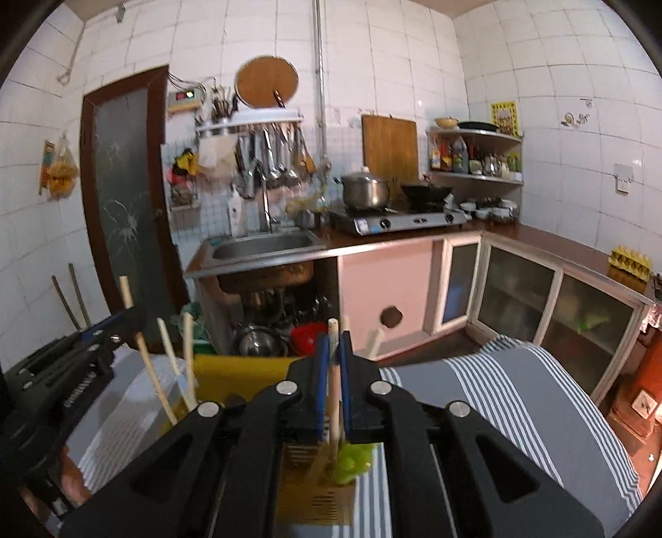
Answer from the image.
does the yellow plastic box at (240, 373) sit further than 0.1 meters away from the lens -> yep
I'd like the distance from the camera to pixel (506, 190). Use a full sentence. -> From the viewpoint of this photo, pixel (506, 190) is 1.544 meters away.
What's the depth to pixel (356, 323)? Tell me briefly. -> The scene depth at pixel (356, 323) is 1.262 meters.
